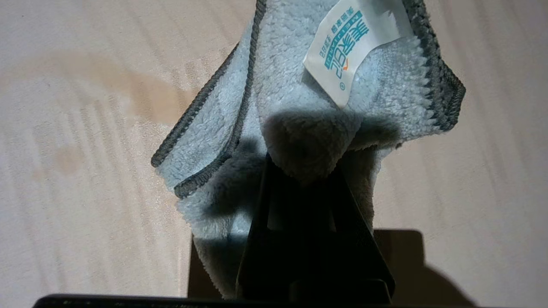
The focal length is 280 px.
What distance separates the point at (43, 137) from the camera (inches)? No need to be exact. around 5 in
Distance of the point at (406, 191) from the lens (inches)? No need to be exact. around 6 in
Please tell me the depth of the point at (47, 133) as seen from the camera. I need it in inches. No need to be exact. around 5 in
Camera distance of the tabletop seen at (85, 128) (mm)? around 136 mm
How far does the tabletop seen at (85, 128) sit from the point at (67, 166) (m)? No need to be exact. around 0.02 m
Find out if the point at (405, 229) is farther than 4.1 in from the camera yep
